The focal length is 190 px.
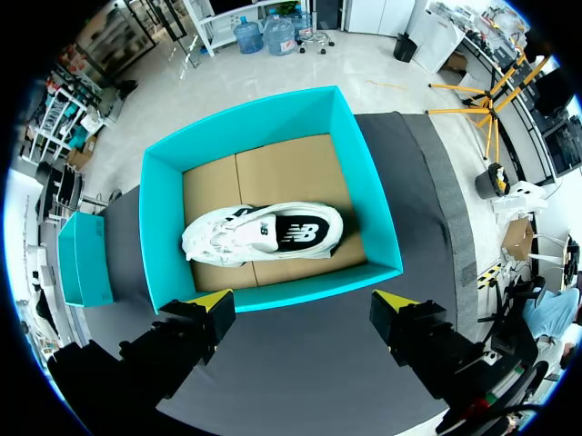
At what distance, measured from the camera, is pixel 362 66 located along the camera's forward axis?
1.340m

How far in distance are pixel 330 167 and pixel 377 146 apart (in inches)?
4.95

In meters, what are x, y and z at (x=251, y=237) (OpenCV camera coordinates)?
(-0.074, 0.020, 0.264)

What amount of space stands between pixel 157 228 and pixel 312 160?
1.075 ft

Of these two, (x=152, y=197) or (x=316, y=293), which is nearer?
(x=316, y=293)

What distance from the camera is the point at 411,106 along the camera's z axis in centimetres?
125.8

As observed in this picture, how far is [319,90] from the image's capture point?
9.72 inches

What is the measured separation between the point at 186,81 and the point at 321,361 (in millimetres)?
2594

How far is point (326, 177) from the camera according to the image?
1.204 feet

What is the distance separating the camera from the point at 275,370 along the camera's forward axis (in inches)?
12.71

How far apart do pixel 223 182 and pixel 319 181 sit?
0.659 ft

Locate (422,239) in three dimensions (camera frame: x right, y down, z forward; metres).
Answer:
(0.251, 0.033, 0.348)

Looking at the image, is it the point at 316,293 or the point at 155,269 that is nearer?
the point at 316,293

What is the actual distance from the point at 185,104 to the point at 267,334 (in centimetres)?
204.9

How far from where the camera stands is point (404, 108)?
1256 millimetres

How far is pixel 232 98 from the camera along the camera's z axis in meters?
1.319

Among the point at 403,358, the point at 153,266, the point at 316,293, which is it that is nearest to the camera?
the point at 403,358

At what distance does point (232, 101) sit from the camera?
4.312ft

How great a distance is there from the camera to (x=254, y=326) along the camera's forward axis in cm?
33.8

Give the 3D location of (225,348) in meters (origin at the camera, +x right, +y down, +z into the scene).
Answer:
(-0.171, 0.276, 0.332)

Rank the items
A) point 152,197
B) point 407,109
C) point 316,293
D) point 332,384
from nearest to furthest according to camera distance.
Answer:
1. point 316,293
2. point 152,197
3. point 332,384
4. point 407,109

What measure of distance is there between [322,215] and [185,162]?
317 mm
